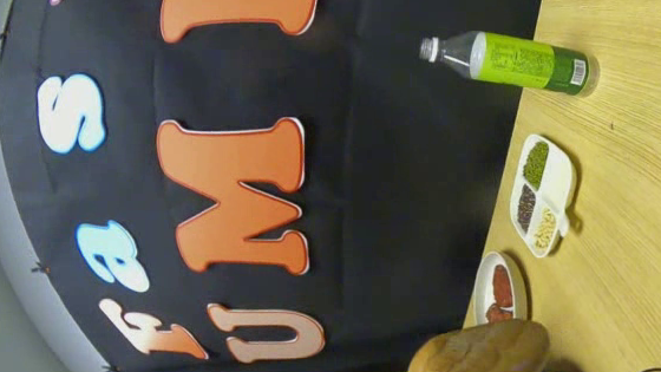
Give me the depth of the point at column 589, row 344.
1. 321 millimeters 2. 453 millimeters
1
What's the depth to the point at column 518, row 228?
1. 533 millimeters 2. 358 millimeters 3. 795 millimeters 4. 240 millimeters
1
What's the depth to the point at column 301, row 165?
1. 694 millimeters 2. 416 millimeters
1
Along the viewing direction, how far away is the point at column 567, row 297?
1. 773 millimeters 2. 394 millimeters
2
